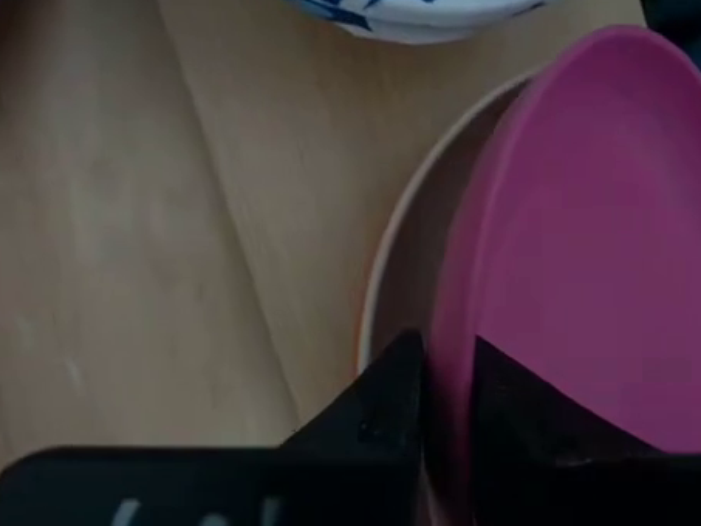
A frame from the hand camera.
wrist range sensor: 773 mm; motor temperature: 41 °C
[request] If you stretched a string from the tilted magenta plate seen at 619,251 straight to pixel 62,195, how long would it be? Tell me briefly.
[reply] About 199 mm.
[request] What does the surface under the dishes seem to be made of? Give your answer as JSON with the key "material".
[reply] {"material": "wood"}
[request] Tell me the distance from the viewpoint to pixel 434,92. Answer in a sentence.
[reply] I'd estimate 196 mm.
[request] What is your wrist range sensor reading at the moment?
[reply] My wrist range sensor reads 773 mm.
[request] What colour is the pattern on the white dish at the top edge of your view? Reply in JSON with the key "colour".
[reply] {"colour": "blue"}
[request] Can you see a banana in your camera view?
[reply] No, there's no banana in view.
